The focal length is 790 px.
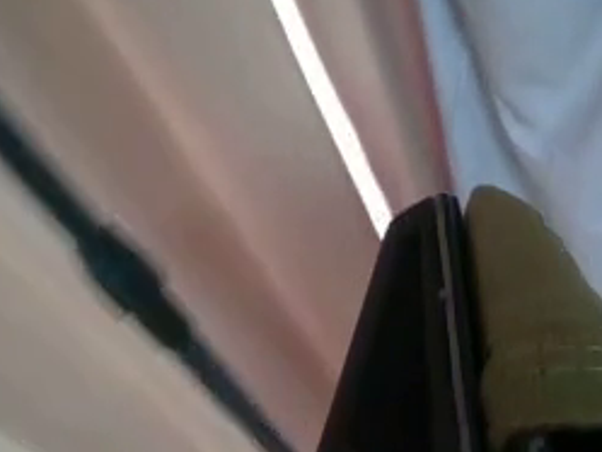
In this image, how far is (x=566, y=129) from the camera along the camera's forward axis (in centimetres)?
55.1

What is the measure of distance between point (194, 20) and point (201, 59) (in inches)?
1.19

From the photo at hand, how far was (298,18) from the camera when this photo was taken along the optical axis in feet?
1.659

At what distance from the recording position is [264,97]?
0.550 metres

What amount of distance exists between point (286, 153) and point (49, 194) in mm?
244

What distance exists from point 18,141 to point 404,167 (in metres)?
0.361

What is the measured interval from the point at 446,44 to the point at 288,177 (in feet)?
0.510

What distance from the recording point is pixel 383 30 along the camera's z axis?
54.7 cm

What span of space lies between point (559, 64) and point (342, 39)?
14.4cm

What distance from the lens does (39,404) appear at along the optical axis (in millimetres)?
714

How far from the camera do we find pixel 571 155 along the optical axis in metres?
0.563

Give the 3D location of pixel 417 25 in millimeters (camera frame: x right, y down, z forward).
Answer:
(87, -148, 582)

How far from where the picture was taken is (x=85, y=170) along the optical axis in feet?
1.808

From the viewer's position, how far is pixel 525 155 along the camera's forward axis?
615mm

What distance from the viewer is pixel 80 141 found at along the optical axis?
535 mm

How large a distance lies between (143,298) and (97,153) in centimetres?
14.7

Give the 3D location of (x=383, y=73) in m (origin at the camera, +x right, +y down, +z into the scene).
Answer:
(0.060, -0.109, 0.567)

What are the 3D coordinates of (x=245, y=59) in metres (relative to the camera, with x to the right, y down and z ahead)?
(-0.033, -0.107, 0.523)
